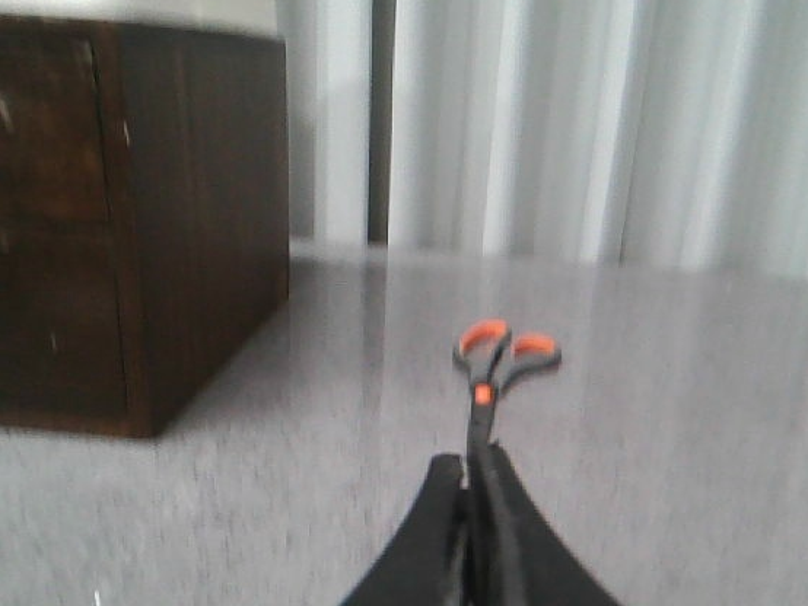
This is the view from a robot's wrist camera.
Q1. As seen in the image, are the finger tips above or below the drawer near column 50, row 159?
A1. Below.

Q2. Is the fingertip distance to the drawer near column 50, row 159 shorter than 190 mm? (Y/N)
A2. N.

